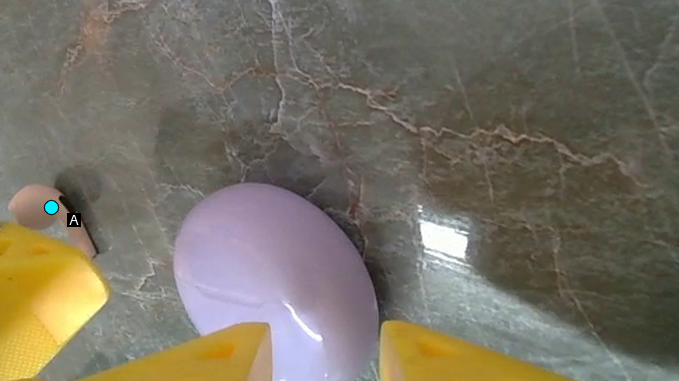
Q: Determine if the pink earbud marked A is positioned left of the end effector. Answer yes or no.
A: Yes
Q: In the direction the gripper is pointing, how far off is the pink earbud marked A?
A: 8.5 cm
